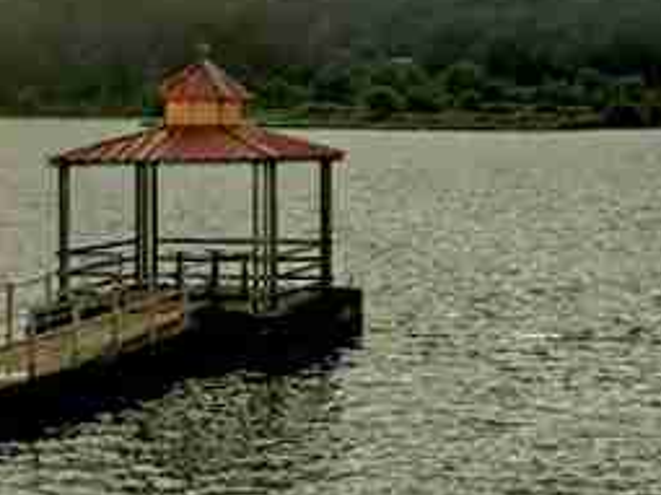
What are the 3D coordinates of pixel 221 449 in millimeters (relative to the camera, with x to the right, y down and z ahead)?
(-2196, 4091, 35117)

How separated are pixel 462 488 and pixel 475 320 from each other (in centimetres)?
2391

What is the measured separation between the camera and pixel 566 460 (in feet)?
113

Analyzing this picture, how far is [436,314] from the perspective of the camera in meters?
56.8

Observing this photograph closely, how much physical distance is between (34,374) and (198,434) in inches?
148

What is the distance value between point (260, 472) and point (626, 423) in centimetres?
939

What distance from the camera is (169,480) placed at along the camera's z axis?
32460 mm

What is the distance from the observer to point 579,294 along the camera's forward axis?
2495 inches

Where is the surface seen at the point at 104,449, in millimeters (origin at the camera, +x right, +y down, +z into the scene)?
(-4544, 4069, 35069)

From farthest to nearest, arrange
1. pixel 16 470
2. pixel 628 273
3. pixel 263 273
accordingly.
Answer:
pixel 628 273
pixel 263 273
pixel 16 470

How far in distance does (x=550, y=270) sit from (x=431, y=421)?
33.9 meters

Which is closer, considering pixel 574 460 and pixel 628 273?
pixel 574 460

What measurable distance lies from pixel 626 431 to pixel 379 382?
8073mm

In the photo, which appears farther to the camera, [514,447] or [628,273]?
[628,273]

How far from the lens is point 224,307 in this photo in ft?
154

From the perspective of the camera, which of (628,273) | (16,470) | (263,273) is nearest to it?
(16,470)

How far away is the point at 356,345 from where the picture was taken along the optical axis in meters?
49.3

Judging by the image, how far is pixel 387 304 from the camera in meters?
59.7

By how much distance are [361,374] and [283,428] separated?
297 inches

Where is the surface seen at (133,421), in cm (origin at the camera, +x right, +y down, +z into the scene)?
(-432, 380, 3808)

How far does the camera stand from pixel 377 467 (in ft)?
110

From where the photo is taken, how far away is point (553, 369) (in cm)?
4553

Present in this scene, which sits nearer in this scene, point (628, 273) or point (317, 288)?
point (317, 288)
